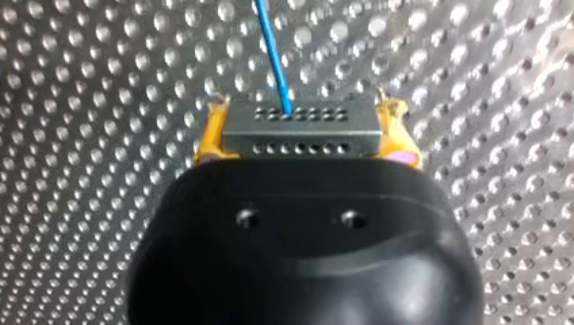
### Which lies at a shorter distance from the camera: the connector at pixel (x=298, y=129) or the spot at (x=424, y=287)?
the spot at (x=424, y=287)

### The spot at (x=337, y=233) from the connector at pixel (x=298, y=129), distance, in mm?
~51mm

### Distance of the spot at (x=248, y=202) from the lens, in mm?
~82mm

